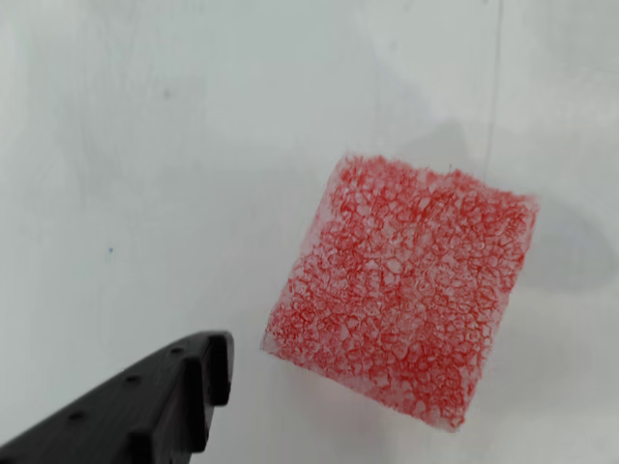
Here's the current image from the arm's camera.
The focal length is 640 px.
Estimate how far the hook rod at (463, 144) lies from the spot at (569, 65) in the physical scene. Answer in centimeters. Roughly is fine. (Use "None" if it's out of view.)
None
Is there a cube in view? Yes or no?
Yes.
